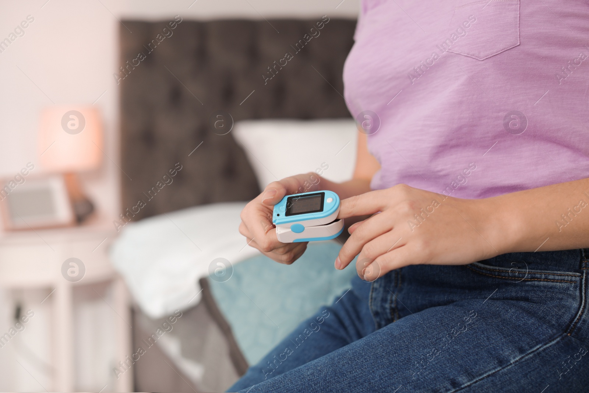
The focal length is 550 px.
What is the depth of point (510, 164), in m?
0.535
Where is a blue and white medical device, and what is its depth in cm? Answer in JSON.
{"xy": [307, 217], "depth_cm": 49.7}
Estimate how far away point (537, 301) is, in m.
0.499
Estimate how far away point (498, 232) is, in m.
0.480
